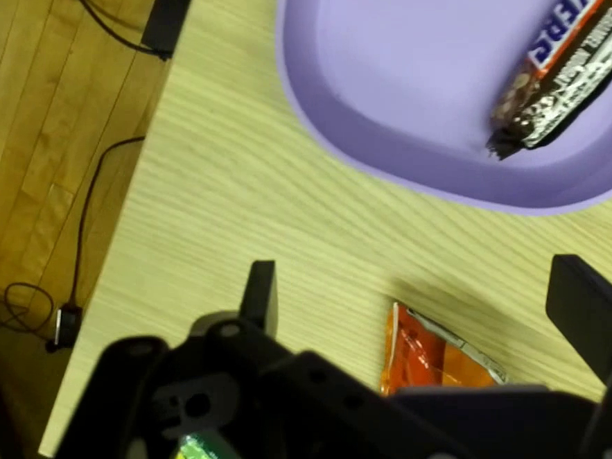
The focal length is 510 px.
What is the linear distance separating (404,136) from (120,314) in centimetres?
20.8

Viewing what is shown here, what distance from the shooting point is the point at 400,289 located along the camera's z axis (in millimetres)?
292

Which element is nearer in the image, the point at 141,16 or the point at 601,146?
the point at 601,146

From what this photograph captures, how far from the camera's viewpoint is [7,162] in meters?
1.144

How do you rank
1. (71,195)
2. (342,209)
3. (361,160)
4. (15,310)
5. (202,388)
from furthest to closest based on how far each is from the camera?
(15,310)
(71,195)
(342,209)
(361,160)
(202,388)

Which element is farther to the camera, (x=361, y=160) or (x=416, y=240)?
(x=416, y=240)

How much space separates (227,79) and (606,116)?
0.185 meters

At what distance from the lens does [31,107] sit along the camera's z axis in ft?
3.558

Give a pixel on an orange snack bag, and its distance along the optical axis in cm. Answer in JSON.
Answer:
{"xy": [424, 360], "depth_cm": 27.3}

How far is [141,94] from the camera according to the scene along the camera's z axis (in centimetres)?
104.4

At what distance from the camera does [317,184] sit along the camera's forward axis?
0.274m

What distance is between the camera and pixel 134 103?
3.452 ft

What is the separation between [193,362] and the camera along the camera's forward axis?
0.114m

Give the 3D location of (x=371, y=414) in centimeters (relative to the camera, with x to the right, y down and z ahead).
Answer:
(1.1, 3.0, 8.3)

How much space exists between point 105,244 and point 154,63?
1.441ft

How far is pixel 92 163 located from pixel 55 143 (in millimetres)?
87

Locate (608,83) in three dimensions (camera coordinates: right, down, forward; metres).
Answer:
(0.137, -0.066, 0.228)

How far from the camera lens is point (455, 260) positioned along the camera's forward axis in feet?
0.921
